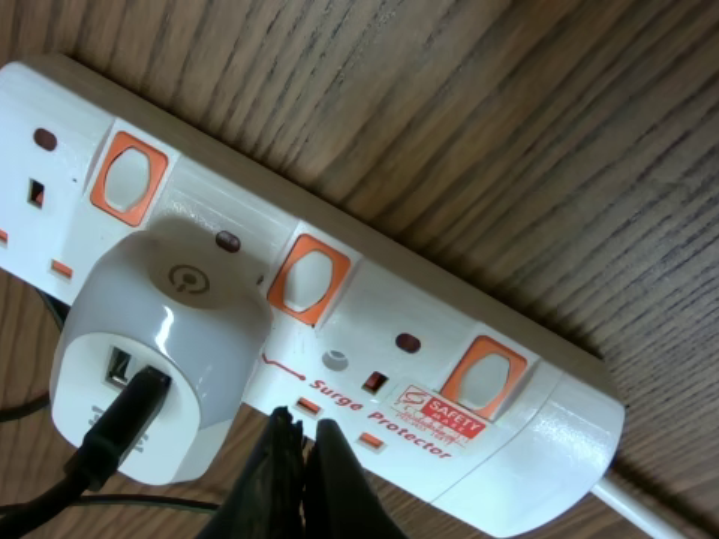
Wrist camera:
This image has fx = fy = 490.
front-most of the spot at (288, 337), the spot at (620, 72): The spot at (620, 72).
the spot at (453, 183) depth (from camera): 5 inches.
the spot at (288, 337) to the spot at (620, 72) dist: 4 inches.
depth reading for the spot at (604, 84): 5 inches.
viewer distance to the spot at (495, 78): 5 inches.
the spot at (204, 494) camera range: 9 inches.
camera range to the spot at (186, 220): 5 inches.
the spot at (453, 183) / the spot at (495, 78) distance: 1 inch.
